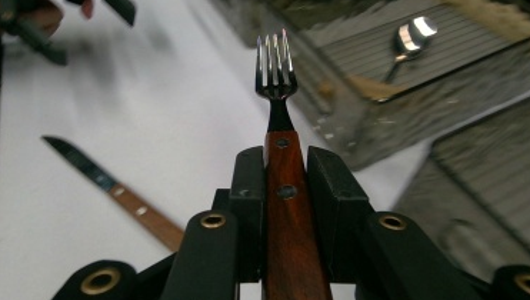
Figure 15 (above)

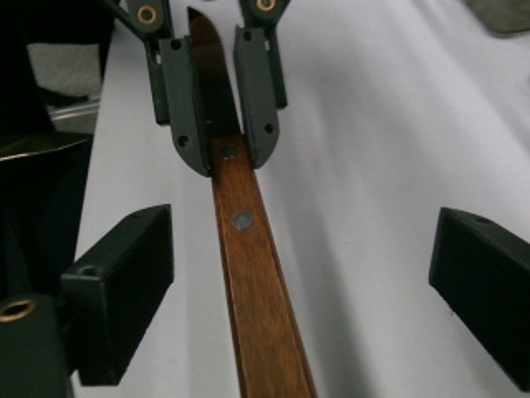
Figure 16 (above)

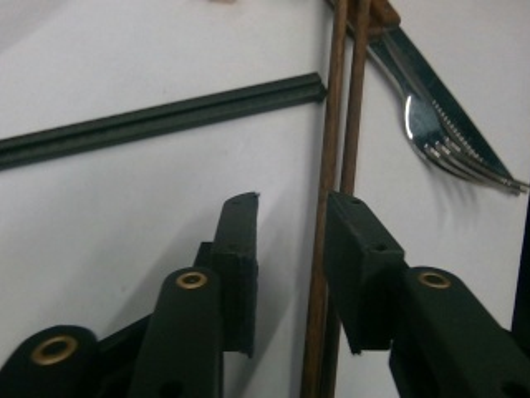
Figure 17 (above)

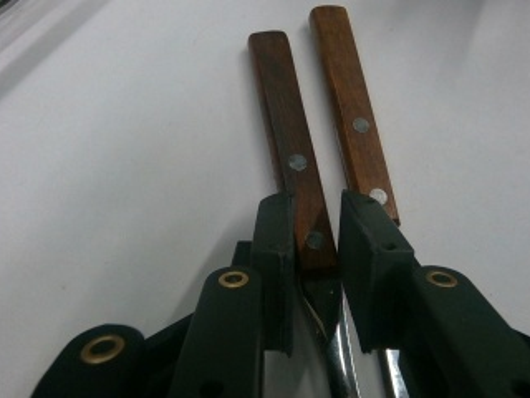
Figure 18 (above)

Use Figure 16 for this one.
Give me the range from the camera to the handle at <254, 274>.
3.1in
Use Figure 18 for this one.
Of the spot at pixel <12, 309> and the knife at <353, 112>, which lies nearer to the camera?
the spot at pixel <12, 309>
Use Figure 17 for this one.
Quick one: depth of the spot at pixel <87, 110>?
5.6in
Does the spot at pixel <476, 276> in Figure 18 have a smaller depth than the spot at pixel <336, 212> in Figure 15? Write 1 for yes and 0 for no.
0
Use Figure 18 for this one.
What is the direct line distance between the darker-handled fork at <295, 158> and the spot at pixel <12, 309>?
3.6in
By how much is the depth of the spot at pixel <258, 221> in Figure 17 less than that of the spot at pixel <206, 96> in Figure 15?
6.5in
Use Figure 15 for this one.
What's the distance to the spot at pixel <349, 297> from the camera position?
7.4in
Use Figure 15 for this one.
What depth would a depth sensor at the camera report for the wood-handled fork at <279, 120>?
5.9in
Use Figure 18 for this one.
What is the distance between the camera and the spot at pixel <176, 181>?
4.9in
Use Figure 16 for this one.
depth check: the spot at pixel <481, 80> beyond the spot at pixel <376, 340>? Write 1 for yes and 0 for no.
1
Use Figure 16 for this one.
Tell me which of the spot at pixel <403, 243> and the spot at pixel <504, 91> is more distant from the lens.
the spot at pixel <504, 91>
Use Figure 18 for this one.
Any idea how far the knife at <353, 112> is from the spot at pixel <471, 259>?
2.5in
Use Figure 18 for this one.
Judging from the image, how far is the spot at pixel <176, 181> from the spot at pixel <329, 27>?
3.4in
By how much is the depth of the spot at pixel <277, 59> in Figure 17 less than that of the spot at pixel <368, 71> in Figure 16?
1.9in
